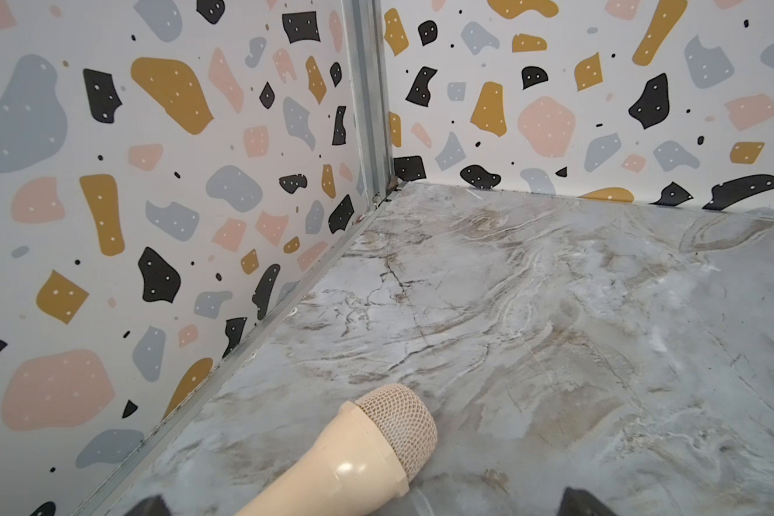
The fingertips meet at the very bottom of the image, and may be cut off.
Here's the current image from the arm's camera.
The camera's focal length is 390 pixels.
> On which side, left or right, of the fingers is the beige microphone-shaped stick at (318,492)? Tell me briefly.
Left!
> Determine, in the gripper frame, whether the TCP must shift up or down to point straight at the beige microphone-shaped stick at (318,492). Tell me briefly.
You'd move down.
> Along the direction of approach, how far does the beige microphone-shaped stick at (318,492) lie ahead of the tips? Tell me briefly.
It's 5.3 centimeters.
